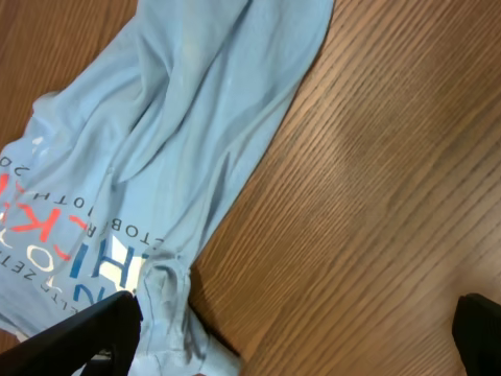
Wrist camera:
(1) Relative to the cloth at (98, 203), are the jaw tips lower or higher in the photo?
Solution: Lower.
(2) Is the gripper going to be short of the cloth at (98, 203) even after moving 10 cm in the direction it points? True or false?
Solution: True.
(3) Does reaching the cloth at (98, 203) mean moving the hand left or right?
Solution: Left.
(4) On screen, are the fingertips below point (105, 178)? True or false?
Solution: True.
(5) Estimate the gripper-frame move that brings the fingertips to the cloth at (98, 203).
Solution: 20.0 cm to the left, 8.4 cm down and 22.7 cm forward.
